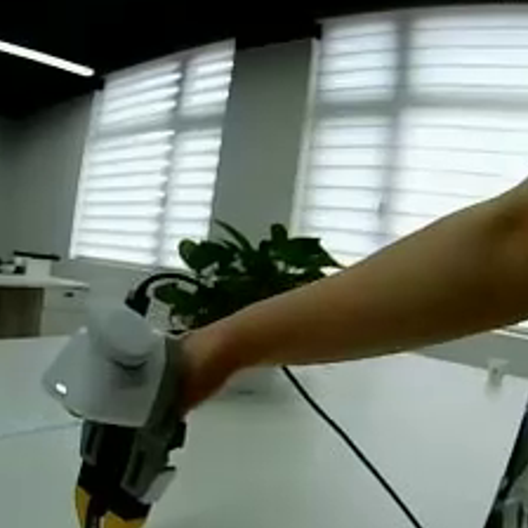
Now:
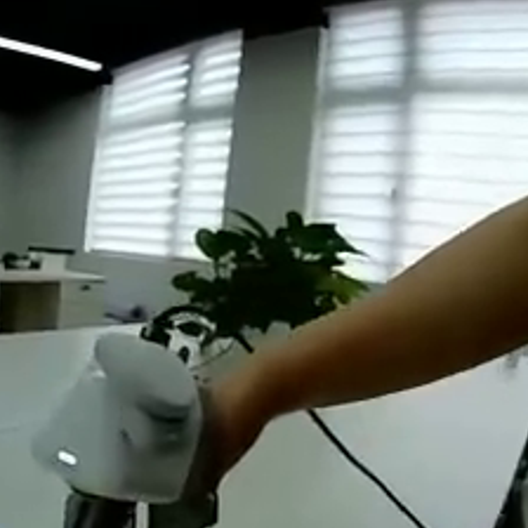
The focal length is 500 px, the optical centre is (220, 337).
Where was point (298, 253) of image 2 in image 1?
[281, 266]
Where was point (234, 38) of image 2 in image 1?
[227, 48]
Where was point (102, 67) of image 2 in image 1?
[94, 72]
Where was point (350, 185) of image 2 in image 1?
[336, 198]
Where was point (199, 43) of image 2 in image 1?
[191, 51]
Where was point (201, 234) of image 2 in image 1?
[185, 245]
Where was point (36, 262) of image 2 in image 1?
[21, 267]
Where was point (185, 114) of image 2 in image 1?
[175, 122]
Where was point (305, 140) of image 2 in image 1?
[293, 152]
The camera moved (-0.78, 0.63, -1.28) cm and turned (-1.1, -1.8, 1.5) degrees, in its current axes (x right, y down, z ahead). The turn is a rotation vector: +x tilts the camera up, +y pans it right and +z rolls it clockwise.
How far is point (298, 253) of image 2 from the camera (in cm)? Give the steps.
Same point in image 1: (281, 266)
Lens distortion: small
Without the rotation = (281, 266) rotated by (1.1, 1.8, -1.5) degrees = (295, 254)
Disparity in x = 295 - 298 = -3 px, too small to triangulate
Depth: about 108.4 cm
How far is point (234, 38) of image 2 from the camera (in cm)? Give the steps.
Same point in image 1: (227, 48)
Lens distortion: too large to triangulate
Depth: about 323.6 cm
